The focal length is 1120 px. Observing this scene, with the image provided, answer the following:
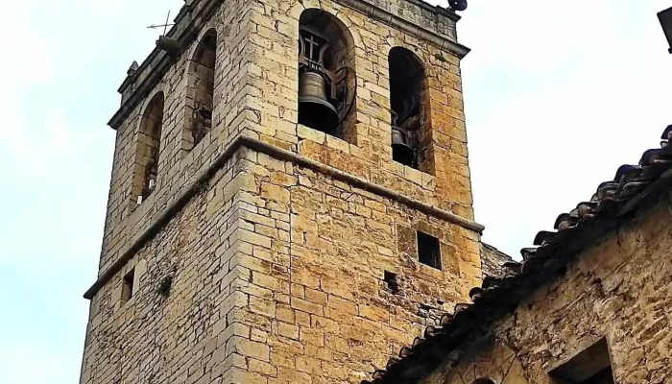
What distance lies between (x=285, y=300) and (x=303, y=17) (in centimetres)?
410

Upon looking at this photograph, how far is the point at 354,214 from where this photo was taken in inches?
445

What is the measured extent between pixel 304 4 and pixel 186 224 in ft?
9.90

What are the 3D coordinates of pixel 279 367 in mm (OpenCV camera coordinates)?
(-489, 1526, 9758)

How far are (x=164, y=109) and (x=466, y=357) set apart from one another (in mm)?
6865

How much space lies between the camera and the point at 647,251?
20.5 ft

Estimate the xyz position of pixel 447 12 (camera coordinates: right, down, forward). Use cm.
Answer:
(141, -225, 1409)

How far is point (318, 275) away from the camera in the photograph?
10602mm

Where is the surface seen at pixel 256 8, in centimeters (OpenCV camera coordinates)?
(-86, -200, 1220)

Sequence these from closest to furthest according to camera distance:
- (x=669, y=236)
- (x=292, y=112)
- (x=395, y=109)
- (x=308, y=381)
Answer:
(x=669, y=236) → (x=308, y=381) → (x=292, y=112) → (x=395, y=109)

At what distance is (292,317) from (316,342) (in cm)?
31

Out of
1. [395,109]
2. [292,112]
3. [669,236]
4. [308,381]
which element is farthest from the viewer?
[395,109]

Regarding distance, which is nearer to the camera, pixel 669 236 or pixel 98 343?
pixel 669 236

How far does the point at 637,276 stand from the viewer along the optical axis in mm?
6270

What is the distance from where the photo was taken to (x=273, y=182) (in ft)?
35.8

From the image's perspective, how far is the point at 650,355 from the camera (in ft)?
19.7

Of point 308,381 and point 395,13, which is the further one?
point 395,13

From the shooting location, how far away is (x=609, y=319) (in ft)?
20.9

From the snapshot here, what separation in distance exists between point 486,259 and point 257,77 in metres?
3.30

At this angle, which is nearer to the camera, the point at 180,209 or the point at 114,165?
the point at 180,209

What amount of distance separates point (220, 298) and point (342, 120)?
10.2 ft

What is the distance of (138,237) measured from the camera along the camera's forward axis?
1227cm

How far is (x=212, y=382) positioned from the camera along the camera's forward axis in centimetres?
970
